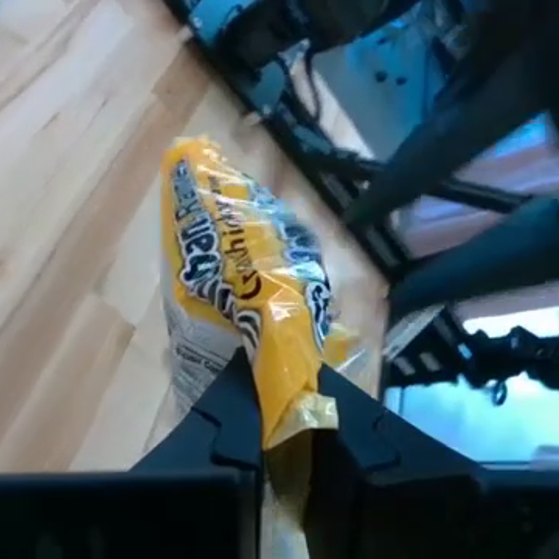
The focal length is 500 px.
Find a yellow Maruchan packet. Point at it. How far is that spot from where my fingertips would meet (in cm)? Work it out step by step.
Where the fingertips would meet: at (273, 372), depth ≈ 11.0 cm
Yellow Maruchan packet: at (247, 294), depth ≈ 9.8 cm
Ahead = object depth - fingertip depth = 9.8 - 11.0 = -1.2 cm
Right of the fingertips ≈ -0.6 cm
Down from the fingertips ≈ -1.7 cm
Distance = √(ahead² + right² + down²) = √((-1.2)² + (-0.6)² + (-1.7)²) = 2.2 cm
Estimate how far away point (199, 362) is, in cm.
11.2
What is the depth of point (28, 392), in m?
0.293
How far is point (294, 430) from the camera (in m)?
0.074
